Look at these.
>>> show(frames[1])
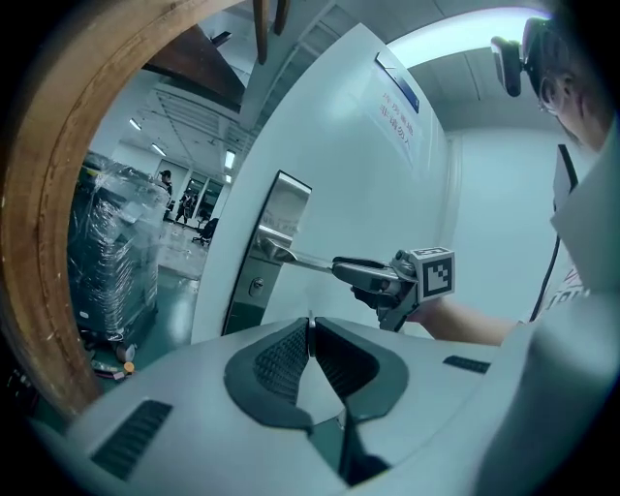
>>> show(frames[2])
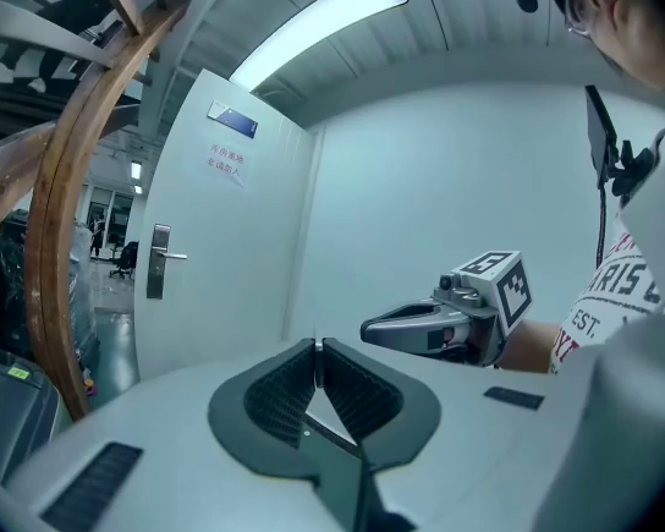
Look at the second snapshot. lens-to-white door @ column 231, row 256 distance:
892 mm
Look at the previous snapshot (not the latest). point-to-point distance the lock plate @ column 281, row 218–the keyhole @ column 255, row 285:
130 mm
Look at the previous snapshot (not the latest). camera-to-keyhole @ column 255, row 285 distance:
252 mm
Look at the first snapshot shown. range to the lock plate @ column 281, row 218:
252 mm
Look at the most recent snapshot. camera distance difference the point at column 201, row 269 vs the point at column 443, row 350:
611 mm
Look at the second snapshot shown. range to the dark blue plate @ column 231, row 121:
722 mm
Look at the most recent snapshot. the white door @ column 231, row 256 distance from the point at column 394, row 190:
914 mm
